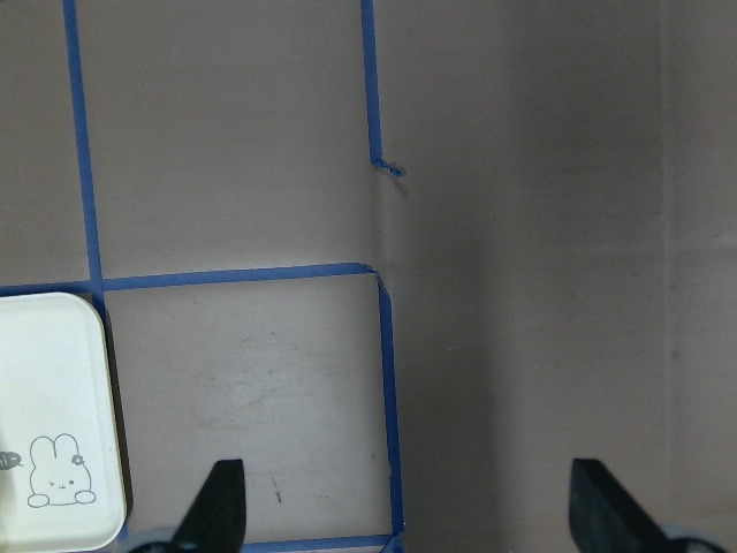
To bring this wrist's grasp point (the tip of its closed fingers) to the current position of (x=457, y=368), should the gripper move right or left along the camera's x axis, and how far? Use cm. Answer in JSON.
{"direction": "right", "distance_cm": 6.2}

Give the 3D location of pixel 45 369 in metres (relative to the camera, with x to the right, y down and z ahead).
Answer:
(-0.277, 0.077, 0.453)

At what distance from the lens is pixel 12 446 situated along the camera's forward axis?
0.458 metres

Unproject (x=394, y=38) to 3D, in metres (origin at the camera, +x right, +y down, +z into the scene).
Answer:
(0.019, -0.196, 0.436)

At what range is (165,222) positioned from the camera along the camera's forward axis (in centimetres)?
44.6

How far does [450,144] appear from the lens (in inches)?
17.43

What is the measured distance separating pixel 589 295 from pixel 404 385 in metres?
0.174

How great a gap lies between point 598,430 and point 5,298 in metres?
0.517

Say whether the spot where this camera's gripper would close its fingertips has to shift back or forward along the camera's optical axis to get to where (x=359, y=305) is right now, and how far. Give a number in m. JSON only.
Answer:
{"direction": "forward", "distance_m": 0.293}

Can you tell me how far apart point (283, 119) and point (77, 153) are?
0.173 meters

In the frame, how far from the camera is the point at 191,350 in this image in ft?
1.492

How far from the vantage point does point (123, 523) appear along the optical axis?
0.465 m

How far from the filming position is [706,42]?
17.26 inches

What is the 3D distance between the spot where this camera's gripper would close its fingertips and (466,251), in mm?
308

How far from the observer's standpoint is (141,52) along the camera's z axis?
435 mm

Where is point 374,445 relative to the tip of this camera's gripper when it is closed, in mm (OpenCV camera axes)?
(-9, 87, 302)

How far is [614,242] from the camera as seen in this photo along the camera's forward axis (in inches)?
17.72

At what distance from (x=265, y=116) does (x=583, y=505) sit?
0.385 m

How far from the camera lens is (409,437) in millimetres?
462

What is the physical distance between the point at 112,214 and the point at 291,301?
166mm

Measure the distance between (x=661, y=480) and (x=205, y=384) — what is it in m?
0.406

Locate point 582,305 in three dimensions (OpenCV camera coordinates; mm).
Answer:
(179, 23, 454)
